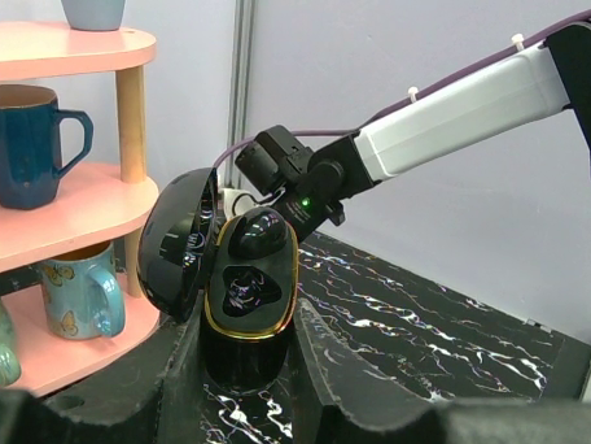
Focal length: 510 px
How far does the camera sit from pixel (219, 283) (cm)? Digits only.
13

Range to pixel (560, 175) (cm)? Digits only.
76

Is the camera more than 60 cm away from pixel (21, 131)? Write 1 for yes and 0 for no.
0

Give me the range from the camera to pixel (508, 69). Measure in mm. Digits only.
411

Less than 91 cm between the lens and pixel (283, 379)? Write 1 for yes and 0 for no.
1

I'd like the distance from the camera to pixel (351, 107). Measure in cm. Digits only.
91

